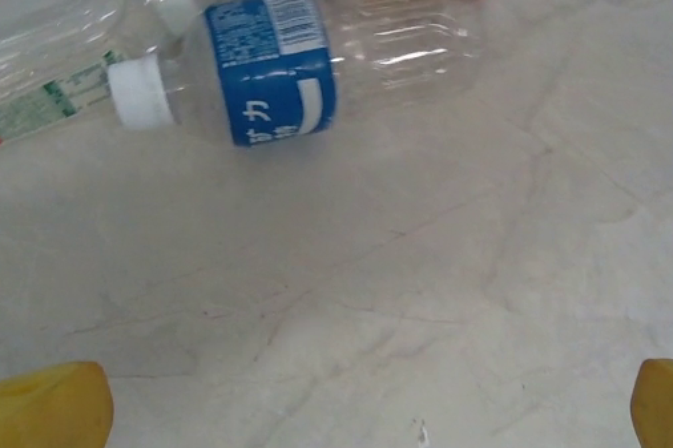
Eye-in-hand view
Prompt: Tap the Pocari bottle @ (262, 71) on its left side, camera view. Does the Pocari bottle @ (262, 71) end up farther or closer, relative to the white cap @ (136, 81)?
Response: farther

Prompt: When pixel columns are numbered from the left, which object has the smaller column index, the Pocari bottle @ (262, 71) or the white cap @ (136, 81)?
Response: the white cap

